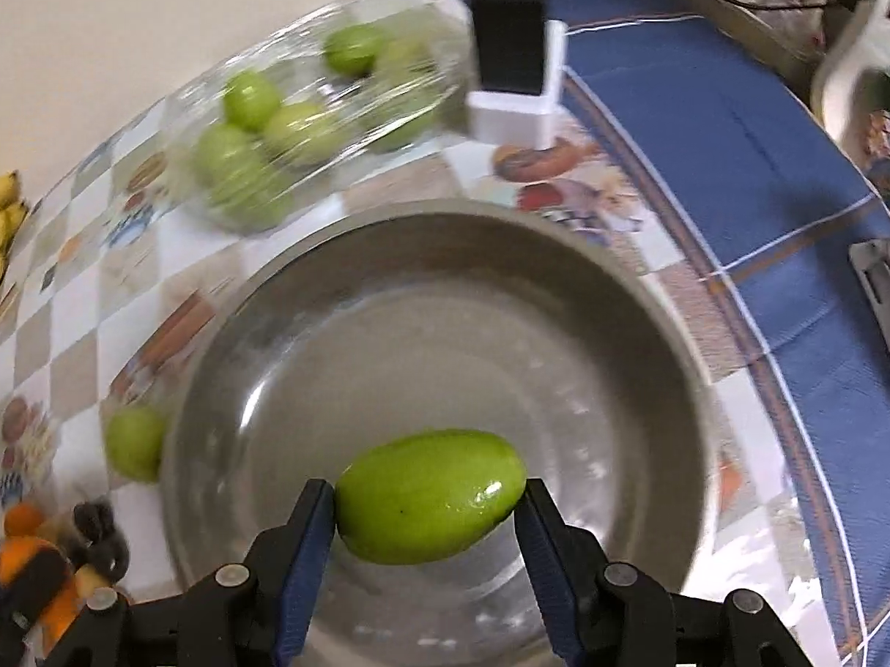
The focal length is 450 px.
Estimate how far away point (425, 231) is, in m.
0.200
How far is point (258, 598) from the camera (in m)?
0.071
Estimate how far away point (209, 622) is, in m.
0.060
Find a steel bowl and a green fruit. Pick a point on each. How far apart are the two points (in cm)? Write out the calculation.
Steel bowl: at (420, 316), depth: about 21.3 cm
Green fruit: at (420, 498), depth: about 10.4 cm
Offset across the image: about 5.7 cm
Depth offset = 21.3 - 10.4 = 10.9 cm
Distance = sqrt(offset across the image^2 + depth offset^2) = sqrt(5.7^2 + 10.9^2) = 12.3 cm
